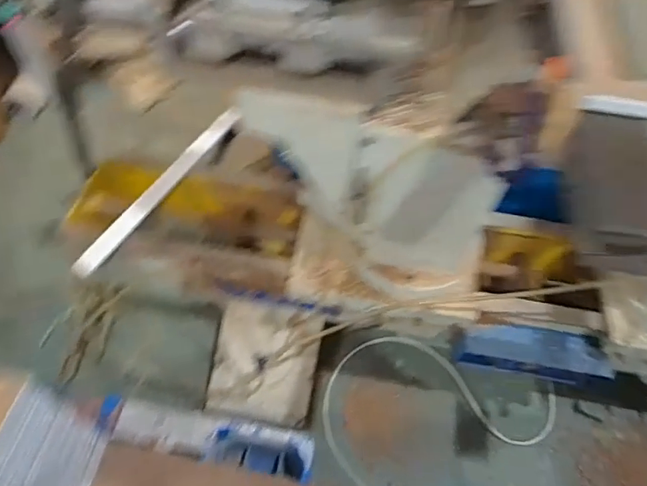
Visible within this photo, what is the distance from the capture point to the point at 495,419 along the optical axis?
116.0cm

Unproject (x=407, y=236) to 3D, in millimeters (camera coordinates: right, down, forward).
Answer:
(148, -11, 866)

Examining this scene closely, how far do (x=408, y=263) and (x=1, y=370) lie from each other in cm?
103.9

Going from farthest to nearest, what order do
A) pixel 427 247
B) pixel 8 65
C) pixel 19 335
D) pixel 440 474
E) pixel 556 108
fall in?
pixel 8 65 > pixel 19 335 > pixel 440 474 > pixel 427 247 > pixel 556 108

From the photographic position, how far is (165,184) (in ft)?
3.50

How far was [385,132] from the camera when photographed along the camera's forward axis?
679 mm

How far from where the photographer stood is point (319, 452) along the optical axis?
1088mm

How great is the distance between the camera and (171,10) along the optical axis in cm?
59.7

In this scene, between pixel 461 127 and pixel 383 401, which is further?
pixel 383 401

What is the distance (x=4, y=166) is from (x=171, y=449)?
3.558 feet

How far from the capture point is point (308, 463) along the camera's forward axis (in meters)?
0.96

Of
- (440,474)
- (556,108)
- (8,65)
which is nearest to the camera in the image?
(556,108)

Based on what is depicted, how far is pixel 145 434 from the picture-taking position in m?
0.97

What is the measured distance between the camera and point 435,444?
1.13 meters

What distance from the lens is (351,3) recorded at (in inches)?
23.49

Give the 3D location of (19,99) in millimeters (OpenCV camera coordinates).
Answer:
(-973, -459, 1569)

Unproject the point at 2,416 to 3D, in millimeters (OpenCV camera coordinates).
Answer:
(-418, 225, 639)

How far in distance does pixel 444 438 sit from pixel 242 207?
70.6 centimetres

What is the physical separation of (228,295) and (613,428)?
3.152 feet

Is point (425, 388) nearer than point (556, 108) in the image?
No

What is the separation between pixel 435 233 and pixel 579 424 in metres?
0.67

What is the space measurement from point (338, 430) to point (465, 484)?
30.1cm

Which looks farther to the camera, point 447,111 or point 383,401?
point 383,401
